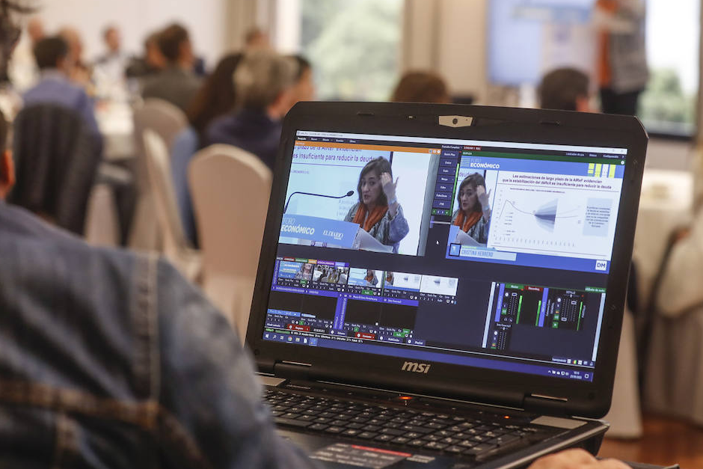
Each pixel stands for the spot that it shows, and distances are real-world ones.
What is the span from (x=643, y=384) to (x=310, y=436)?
11.3 feet

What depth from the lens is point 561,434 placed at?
1.09 meters

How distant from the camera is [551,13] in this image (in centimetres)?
681

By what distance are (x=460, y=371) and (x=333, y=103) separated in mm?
365

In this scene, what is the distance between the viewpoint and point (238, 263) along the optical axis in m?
3.94

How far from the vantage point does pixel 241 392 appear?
0.66m

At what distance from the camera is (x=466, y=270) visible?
123 centimetres

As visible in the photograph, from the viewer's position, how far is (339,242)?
1.30m

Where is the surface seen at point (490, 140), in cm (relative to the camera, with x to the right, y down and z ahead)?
(16, -11, 126)

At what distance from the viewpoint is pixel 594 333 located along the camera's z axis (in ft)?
3.85

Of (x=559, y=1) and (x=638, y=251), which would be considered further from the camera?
(x=559, y=1)

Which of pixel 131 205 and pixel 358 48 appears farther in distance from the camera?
pixel 358 48

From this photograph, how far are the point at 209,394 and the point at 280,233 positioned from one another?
70 cm

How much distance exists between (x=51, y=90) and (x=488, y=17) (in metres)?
3.17

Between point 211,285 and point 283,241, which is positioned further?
point 211,285

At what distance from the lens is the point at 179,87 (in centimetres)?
621

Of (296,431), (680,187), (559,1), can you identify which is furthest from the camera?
(559,1)

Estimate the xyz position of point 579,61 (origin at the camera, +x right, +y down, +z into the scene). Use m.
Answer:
(1.40, -1.06, 6.62)

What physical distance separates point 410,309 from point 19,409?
683 millimetres

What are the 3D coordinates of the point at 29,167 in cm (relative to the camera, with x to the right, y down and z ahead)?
(-134, -28, 449)

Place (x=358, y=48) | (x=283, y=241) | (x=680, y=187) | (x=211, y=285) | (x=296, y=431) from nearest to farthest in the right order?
1. (x=296, y=431)
2. (x=283, y=241)
3. (x=211, y=285)
4. (x=680, y=187)
5. (x=358, y=48)

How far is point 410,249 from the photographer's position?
1.26 metres

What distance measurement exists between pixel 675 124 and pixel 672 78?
1.02 feet
